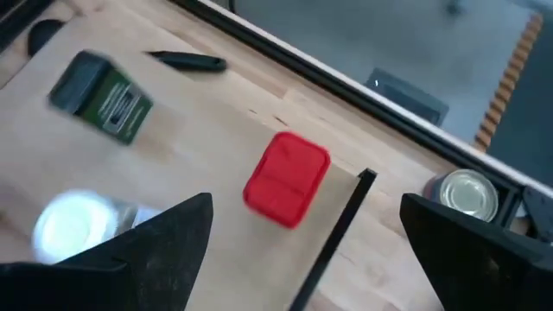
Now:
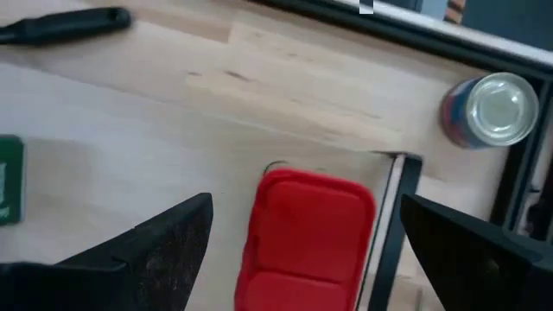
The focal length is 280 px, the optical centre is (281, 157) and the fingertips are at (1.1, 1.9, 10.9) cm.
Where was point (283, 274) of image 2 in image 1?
[274, 179]
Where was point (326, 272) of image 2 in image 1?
[296, 185]
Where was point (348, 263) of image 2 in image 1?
[308, 183]
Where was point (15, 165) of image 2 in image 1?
[145, 111]
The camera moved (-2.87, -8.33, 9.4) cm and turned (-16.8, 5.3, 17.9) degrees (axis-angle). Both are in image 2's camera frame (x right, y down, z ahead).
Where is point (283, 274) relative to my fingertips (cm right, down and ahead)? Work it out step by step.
In image 1: (274, 179)
Lens distortion: small
Without the rotation = (274, 179) rotated by (16.8, -5.3, -17.9) degrees = (242, 102)
Parallax in y = 102 - 274 = -172 px
Pixels from centre = 102 - 157 = -55 px
Depth = (focal length * move down - pixels from centre * move ahead) / parallax = (280 * (-8.33) - (-55) * 9.4) / (-172) = (-2332.4 - (-517)) / (-172) = -1815.4 / (-172) = 10.6 cm
Right of the camera = (x - centre x) * depth / focal length = (283 - 281) * 10.6 / 280 = 0.1 cm
Down from the camera = (y - centre y) * depth / focal length = (274 - 157) * 10.6 / 280 = 4.4 cm
From the fingertips = (right, down, depth) - fingertips = (0.1, 4.4, 10.6) - (1.1, 1.9, 10.9) = (-1.0, 2.5, -0.3) cm
Between the fingers? no
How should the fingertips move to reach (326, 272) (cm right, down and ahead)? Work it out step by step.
In image 1: (296, 185)
Lens distortion: small
Without the rotation = (296, 185) rotated by (16.8, -5.3, -17.9) degrees = (265, 101)
Parallax in y = 101 - 272 = -171 px
Pixels from centre = 101 - 157 = -56 px
Depth = (focal length * move down - pixels from centre * move ahead) / parallax = (280 * (-8.33) - (-56) * 9.4) / (-171) = (-2332.4 - (-526.4)) / (-171) = -1806 / (-171) = 10.6 cm
Right of the camera = (x - centre x) * depth / focal length = (326 - 281) * 10.6 / 280 = 1.7 cm
Down from the camera = (y - centre y) * depth / focal length = (272 - 157) * 10.6 / 280 = 4.4 cm
From the fingertips = (right, down, depth) - fingertips = (1.7, 4.4, 10.6) - (1.1, 1.9, 10.9) = (0.6, 2.5, -0.3) cm
Between the fingers? no
